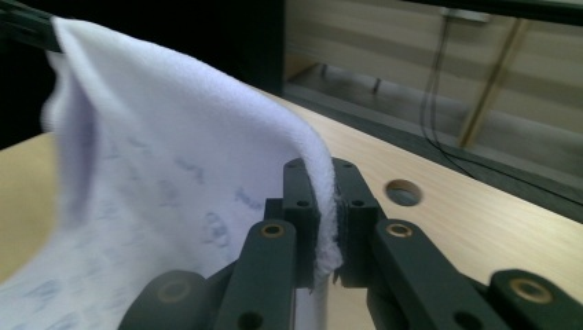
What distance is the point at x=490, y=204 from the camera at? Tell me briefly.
The point at x=490, y=204 sits about 37.6 cm away.
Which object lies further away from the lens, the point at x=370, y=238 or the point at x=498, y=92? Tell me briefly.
The point at x=498, y=92 is further.
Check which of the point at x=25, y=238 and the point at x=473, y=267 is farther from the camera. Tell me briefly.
The point at x=25, y=238 is further.
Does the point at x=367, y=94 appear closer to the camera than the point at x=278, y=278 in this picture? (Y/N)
N
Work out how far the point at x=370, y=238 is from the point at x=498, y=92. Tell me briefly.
Just about 147.0 cm.
